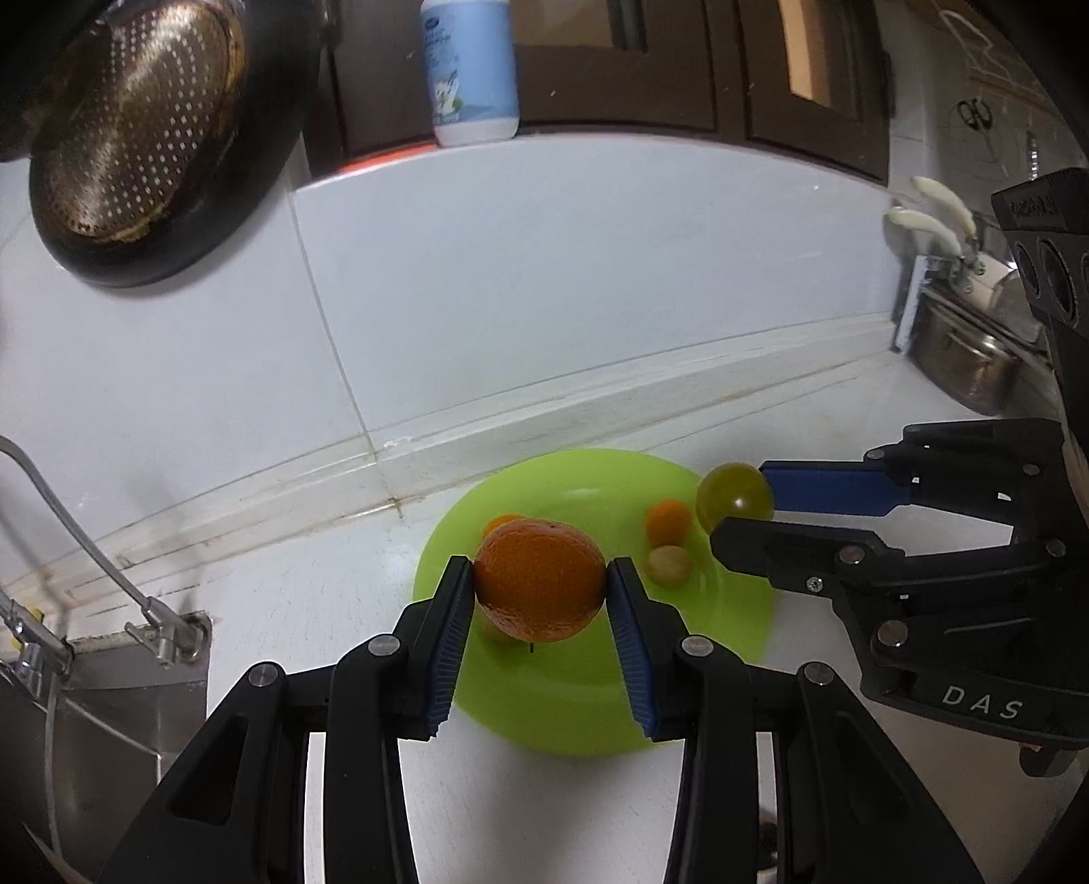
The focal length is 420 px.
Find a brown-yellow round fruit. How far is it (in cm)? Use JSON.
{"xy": [538, 572], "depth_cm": 10.2}
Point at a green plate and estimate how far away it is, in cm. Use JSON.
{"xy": [557, 698], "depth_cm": 19.1}
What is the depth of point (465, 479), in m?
0.33
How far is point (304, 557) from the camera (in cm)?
28.8
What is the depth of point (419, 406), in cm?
29.8
